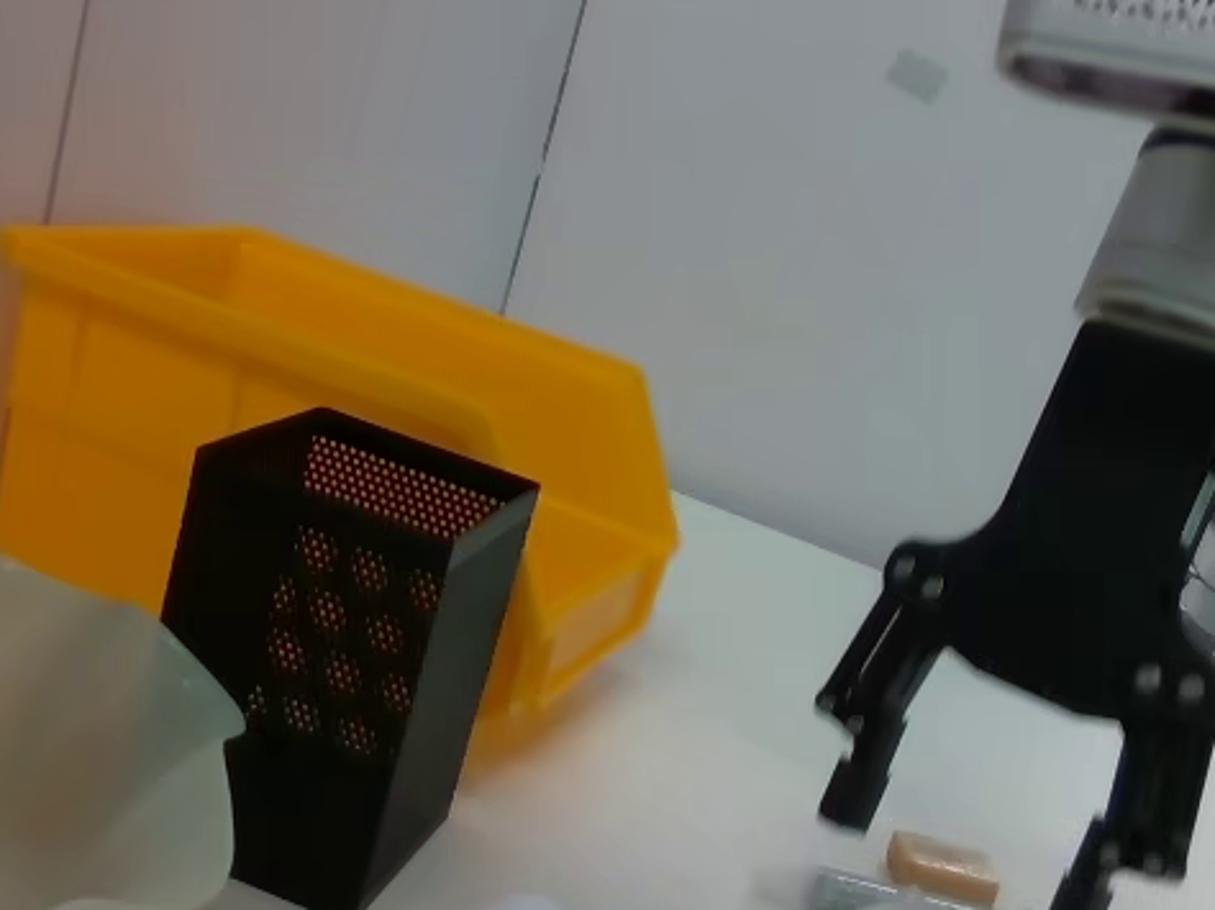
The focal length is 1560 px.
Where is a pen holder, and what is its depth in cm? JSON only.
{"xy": [347, 562], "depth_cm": 38.9}
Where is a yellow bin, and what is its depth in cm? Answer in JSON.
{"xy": [170, 339], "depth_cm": 50.3}
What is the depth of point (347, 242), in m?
0.76
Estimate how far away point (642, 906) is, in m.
0.46
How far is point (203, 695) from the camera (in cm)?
38.7
